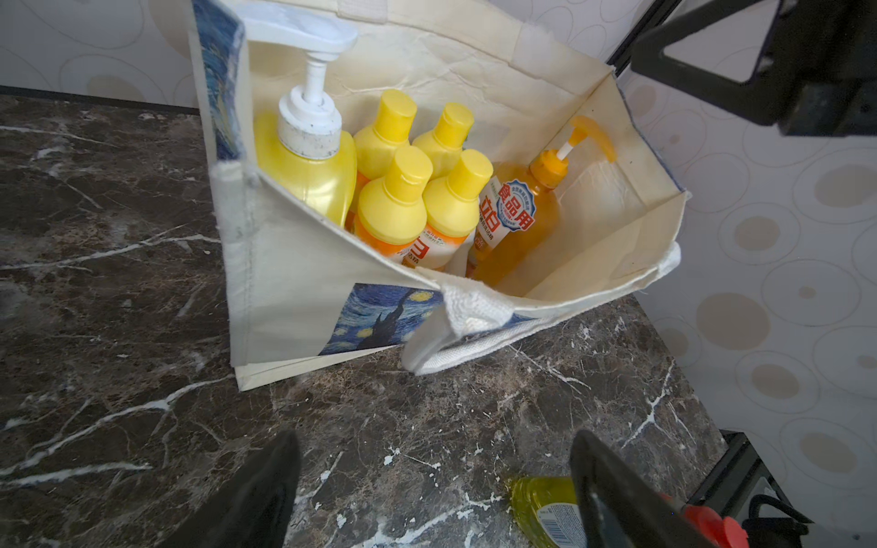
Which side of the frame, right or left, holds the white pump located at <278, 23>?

left

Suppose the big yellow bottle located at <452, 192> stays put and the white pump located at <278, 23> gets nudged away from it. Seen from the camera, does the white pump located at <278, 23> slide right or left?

left

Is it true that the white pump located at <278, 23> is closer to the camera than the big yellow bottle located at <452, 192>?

yes

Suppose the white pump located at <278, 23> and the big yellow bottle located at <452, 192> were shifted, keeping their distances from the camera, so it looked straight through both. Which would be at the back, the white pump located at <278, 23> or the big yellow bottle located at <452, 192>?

the big yellow bottle

